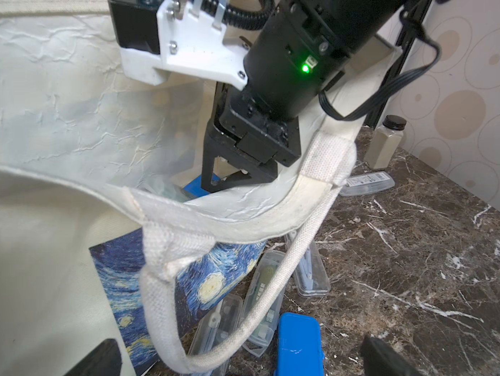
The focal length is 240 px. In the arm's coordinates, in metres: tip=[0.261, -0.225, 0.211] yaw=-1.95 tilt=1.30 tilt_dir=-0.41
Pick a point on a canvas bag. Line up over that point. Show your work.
Canvas bag: at (19, 123)
Spot straight below the gripper: below the picture
Gap right in the picture: about -0.173 m
Gap up in the picture: about 0.147 m
Picture right, in the arm's axes = (cos(yaw), sin(yaw)) = (cos(-1.95), sin(-1.95)) = (-0.370, -0.929)
Picture up, in the arm's axes = (-sin(yaw), cos(yaw)) = (0.929, -0.370)
Move = gap right * picture right + gap up * picture up = -0.173 * (-0.370, -0.929) + 0.147 * (0.929, -0.370) = (0.201, 0.106) m
New position = tip + move = (0.261, -0.225) + (0.201, 0.106) = (0.462, -0.119) m
Length of the move = sqrt(0.201^2 + 0.106^2) = 0.227 m
Lined up before moving (within 0.02 m)? 0.227 >= 0.02, so no
